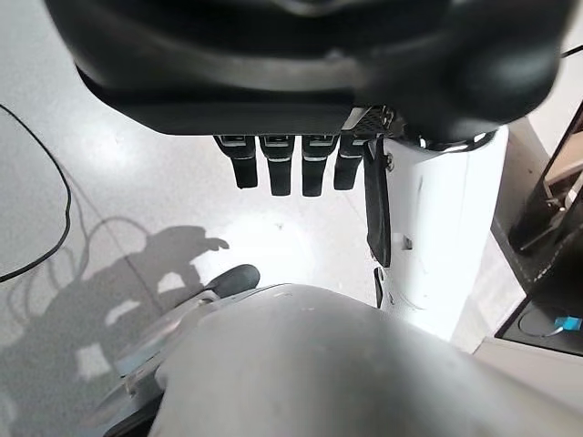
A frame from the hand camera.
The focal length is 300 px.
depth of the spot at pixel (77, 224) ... 593 millimeters
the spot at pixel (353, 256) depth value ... 770 millimeters
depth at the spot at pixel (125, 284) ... 617 millimeters
